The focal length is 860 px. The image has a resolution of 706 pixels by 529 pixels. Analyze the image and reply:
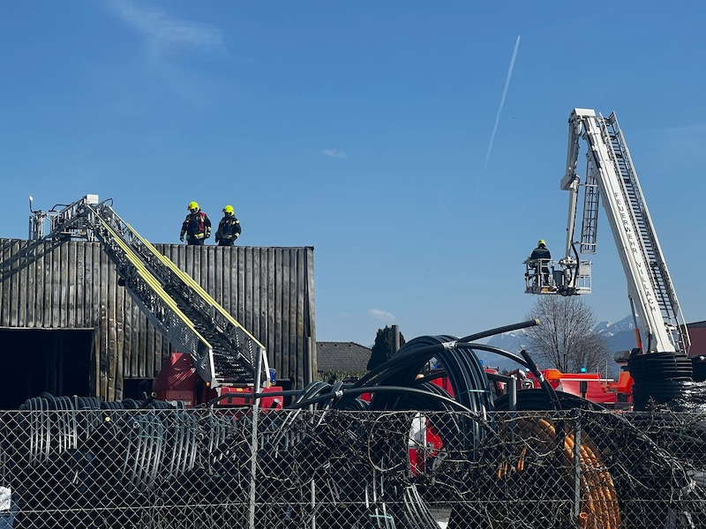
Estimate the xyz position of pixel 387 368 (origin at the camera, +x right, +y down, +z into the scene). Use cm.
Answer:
(32, 95, 788)

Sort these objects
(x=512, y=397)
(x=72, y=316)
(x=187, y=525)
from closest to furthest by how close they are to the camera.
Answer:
(x=187, y=525) < (x=512, y=397) < (x=72, y=316)

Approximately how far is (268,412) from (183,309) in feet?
54.5

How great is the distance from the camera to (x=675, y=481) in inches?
250

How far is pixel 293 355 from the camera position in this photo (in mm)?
25812

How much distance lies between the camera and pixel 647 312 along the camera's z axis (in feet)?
60.1

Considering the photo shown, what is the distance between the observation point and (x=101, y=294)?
24.5m

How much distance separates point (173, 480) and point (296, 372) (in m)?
19.4

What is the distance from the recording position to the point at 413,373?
8422mm

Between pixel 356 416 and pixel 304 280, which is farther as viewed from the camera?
pixel 304 280

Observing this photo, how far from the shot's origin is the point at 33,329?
78.9 feet

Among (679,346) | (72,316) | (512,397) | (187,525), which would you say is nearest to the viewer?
(187,525)

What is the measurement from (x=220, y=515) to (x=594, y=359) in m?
51.0

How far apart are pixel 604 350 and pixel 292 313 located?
124ft

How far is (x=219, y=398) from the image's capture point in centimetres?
761

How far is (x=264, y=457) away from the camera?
655 cm

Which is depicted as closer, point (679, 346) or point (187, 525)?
point (187, 525)

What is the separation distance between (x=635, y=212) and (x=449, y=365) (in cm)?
1302

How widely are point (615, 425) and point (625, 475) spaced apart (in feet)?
2.29

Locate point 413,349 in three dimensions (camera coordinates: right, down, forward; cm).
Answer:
(59, 84, 843)

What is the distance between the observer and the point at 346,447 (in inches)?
249

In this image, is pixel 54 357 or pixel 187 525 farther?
pixel 54 357

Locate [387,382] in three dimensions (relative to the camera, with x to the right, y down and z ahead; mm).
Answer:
(343, 1160, 8438)
